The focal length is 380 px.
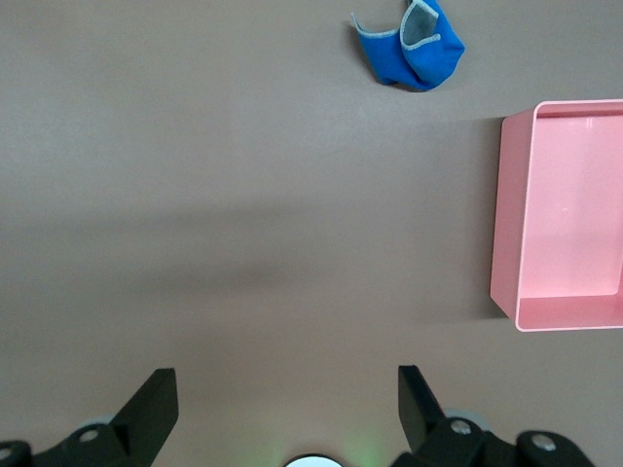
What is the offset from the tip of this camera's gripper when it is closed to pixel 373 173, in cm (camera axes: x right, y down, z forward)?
(10.5, -15.7, 43.3)

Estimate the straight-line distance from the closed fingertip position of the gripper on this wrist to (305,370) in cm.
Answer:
53.7

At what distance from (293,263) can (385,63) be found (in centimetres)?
33.2

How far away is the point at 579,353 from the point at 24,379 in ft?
3.265

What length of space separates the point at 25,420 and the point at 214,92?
68.4 cm

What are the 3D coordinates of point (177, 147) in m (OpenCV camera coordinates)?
(-0.212, -0.137, 0.585)

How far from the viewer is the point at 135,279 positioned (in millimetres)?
631

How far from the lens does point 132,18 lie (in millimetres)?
546

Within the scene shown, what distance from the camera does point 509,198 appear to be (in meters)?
0.559

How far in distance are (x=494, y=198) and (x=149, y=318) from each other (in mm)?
611

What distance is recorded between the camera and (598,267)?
2.068 ft

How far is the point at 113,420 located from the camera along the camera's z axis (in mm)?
113

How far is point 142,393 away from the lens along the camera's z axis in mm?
128

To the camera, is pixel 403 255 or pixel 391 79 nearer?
pixel 391 79

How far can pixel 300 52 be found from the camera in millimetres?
558

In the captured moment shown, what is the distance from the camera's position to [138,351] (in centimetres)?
65.9

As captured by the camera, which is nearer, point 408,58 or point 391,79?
point 408,58

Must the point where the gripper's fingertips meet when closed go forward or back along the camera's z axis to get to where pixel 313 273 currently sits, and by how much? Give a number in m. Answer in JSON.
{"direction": "forward", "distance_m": 0.467}

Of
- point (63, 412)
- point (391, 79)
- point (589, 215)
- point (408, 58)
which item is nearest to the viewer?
point (408, 58)

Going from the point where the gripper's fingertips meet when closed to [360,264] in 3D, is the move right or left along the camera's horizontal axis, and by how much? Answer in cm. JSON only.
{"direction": "right", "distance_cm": 8.9}

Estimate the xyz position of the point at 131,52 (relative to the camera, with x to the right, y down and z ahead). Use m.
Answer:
(-0.271, -0.273, 0.555)

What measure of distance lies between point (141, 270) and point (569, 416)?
2.680ft

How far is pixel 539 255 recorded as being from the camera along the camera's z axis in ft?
2.052

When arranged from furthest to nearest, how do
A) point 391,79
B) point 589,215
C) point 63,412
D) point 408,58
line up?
point 63,412, point 589,215, point 391,79, point 408,58

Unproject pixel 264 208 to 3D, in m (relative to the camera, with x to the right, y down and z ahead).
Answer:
(-0.079, -0.042, 0.607)

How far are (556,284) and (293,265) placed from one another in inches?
17.67
